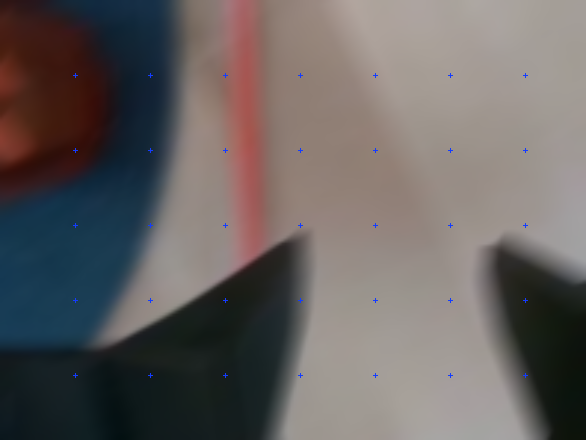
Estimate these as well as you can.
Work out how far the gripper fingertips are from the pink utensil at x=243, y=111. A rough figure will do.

7 centimeters

